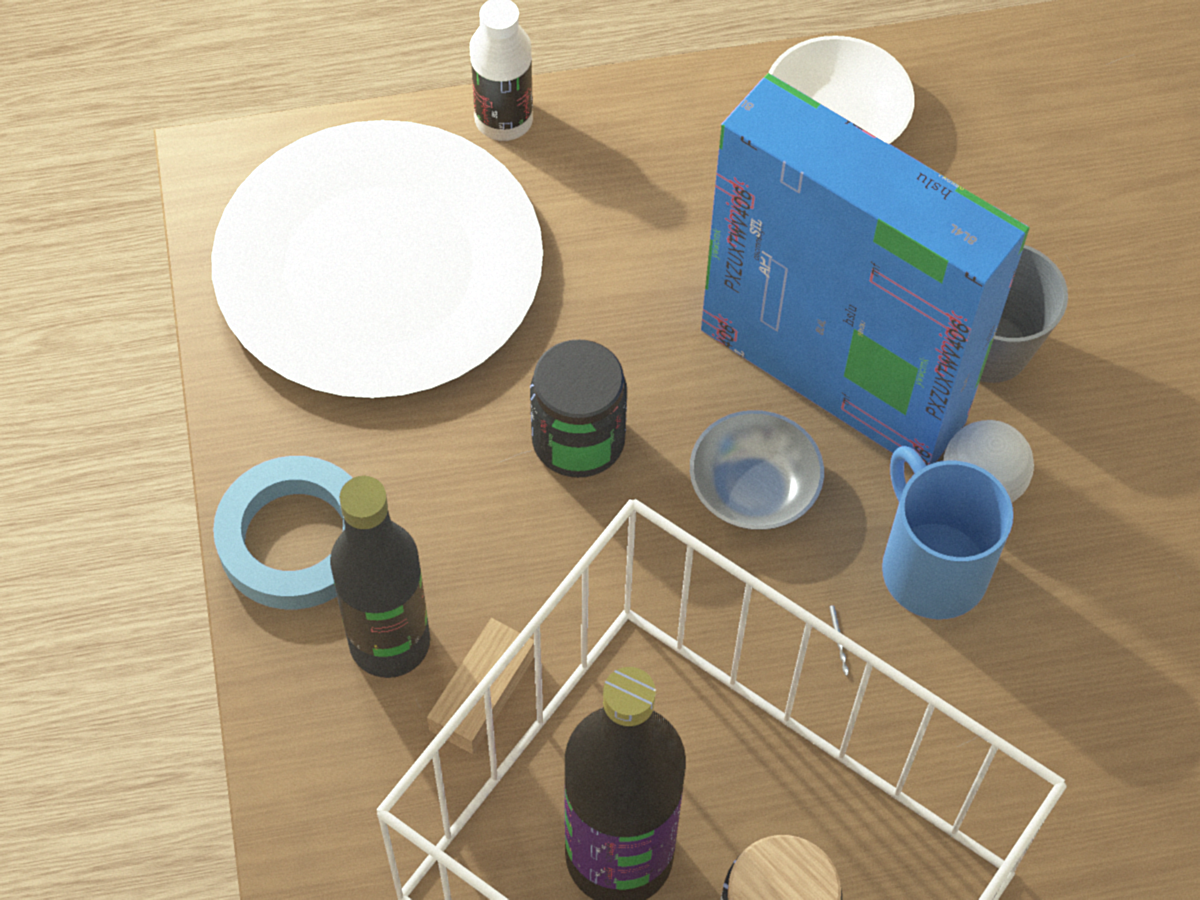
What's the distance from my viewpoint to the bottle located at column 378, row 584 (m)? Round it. The distance from the camera to the bottle located at column 378, row 584 comes out to 1.4 m.
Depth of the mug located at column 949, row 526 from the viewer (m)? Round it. The range from the camera to the mug located at column 949, row 526 is 1.6 m.
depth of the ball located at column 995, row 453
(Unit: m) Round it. From the look of it, the ball located at column 995, row 453 is 1.6 m from the camera.
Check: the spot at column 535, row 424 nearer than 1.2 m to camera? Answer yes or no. no
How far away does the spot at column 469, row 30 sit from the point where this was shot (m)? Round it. From the lens, the spot at column 469, row 30 is about 2.9 m away.
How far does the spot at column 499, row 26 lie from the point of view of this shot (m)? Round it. The distance from the camera to the spot at column 499, row 26 is 1.7 m.
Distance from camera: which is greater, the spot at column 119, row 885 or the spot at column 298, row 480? Of the two, the spot at column 119, row 885 and the spot at column 298, row 480, the farther is the spot at column 119, row 885.
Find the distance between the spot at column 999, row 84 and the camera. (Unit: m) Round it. The distance from the camera to the spot at column 999, row 84 comes out to 1.8 m.
